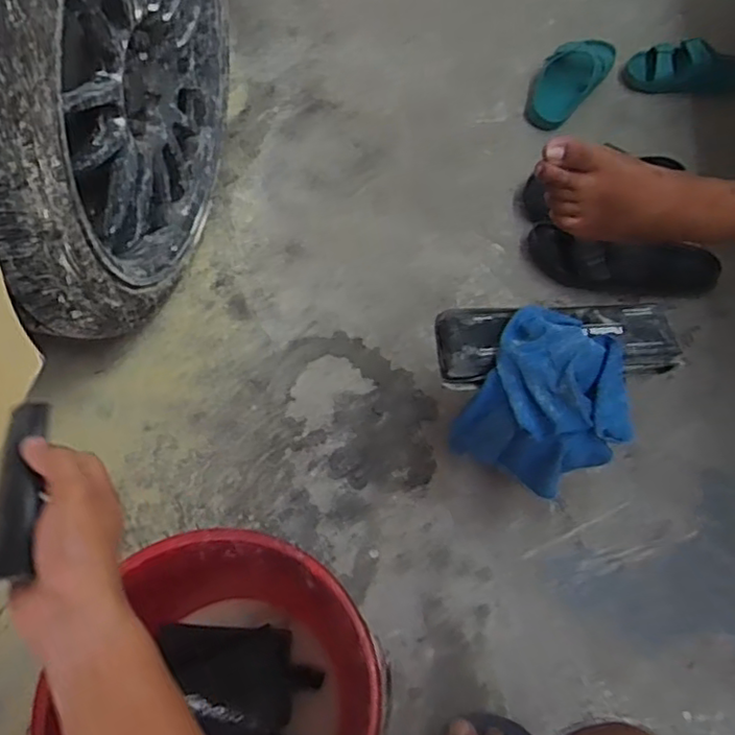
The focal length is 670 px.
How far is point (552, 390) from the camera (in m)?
0.692
